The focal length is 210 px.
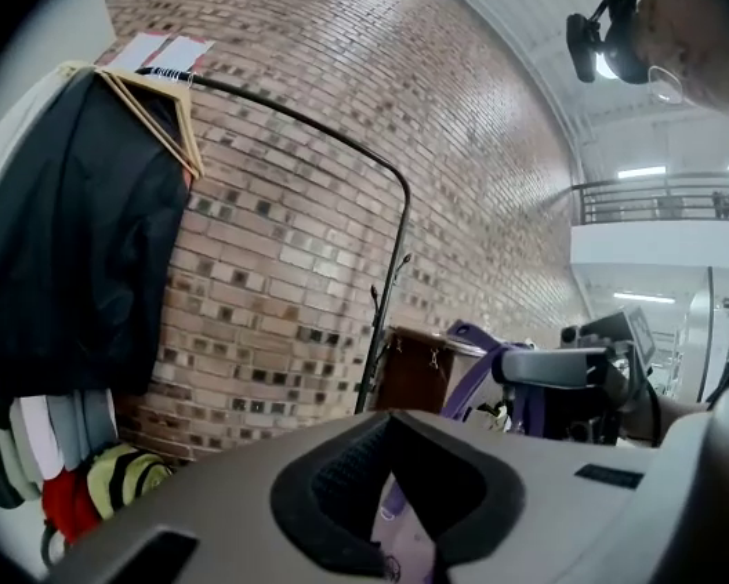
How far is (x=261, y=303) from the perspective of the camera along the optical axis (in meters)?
0.69

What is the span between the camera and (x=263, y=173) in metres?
0.67

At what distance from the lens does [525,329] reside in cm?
159.2

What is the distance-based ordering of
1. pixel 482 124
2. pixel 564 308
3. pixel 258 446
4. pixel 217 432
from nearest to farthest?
pixel 258 446
pixel 217 432
pixel 482 124
pixel 564 308

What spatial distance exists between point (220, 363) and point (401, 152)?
1.16m

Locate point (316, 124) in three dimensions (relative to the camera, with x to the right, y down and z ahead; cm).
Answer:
(-15.2, -49.1, 53.2)

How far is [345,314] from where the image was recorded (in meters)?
0.82

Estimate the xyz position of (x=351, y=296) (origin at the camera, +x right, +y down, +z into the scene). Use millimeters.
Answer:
(-53, 16, 831)

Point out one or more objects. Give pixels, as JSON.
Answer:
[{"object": "bag", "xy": [406, 562]}]

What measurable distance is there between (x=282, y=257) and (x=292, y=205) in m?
0.19

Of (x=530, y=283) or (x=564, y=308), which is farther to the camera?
(x=564, y=308)

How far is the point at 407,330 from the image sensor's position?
2.491 feet

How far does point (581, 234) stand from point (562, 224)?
0.73m

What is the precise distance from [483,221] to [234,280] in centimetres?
138.9

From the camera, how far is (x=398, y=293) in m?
0.93

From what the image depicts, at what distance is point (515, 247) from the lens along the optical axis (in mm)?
1414

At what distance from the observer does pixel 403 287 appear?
938 millimetres

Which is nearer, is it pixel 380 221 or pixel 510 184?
pixel 380 221
